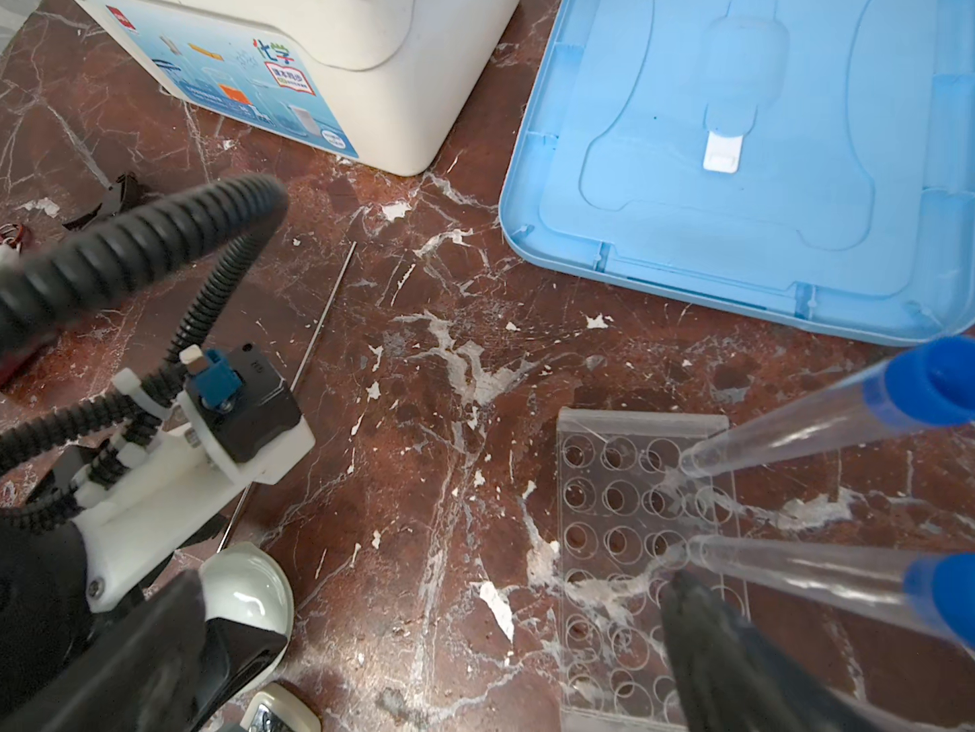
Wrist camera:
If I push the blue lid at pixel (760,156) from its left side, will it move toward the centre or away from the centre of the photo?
Away from the centre

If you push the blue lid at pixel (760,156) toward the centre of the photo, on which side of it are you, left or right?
Right

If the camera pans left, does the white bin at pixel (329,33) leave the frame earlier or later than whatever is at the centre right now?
Later

